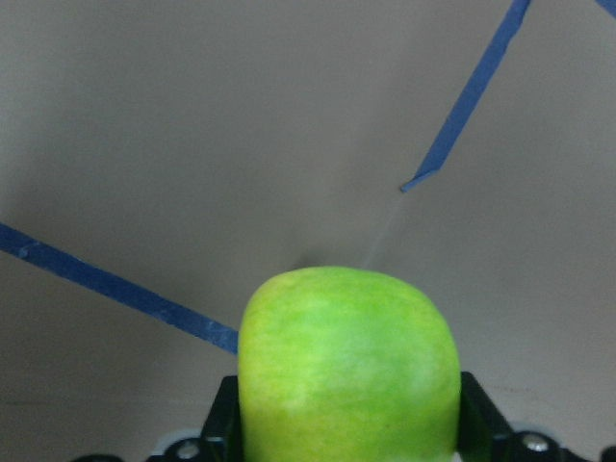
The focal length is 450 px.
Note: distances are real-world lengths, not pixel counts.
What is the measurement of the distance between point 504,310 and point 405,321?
4.96 inches

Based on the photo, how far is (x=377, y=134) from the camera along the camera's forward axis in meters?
0.208

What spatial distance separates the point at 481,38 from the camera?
214mm

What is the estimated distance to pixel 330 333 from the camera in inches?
4.98

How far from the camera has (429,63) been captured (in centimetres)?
20.9

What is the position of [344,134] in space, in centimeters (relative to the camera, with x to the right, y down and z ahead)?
(1.5, -4.5, 20.5)

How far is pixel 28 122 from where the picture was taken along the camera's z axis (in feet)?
0.584

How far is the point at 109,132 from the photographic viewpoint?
0.605ft

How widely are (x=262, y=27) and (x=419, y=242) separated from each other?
12.2cm

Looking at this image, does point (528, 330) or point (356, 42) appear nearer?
point (356, 42)

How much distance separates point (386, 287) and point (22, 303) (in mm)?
151

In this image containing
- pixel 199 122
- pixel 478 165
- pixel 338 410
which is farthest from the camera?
pixel 478 165

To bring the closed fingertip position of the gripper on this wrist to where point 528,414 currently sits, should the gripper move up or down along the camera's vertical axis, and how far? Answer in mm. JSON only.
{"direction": "down", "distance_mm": 42}

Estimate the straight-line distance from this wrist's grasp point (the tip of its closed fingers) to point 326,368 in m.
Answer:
0.044

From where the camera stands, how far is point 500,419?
119mm

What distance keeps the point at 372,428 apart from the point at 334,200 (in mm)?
111

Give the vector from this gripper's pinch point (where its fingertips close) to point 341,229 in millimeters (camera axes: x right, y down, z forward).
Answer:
(2, -59, 49)

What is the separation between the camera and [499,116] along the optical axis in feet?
0.721

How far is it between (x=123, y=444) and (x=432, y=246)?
17.0 centimetres

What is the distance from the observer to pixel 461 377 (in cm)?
14.4

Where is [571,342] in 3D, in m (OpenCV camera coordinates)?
(0.143, 0.060, 0.244)

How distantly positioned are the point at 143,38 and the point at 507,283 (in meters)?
0.207

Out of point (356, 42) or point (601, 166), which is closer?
point (356, 42)

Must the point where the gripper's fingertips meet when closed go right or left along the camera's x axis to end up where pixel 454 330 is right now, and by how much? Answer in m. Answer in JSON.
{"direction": "right", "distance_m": 0.061}

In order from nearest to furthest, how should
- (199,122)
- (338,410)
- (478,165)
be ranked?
1. (338,410)
2. (199,122)
3. (478,165)

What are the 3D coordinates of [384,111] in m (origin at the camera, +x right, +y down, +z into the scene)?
(0.034, -0.057, 0.208)
